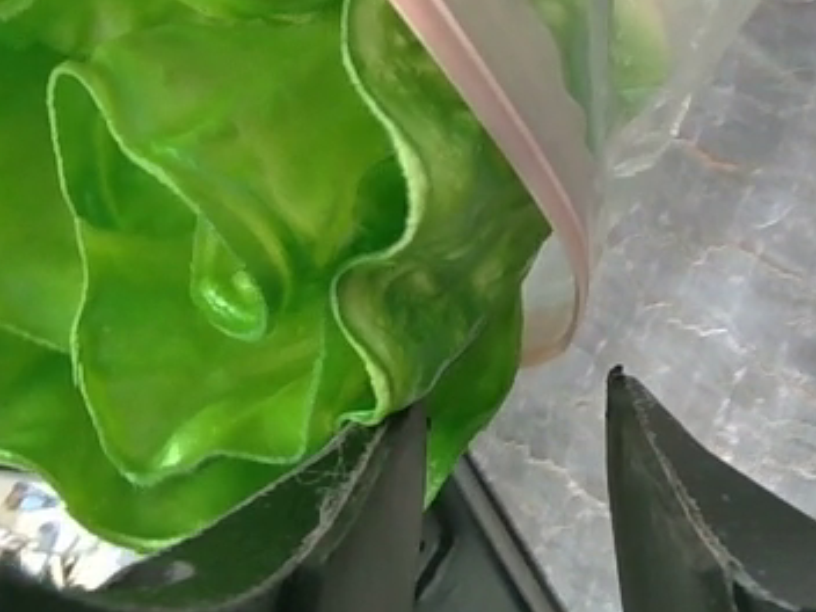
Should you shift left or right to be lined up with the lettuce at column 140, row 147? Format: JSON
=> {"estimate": "left"}
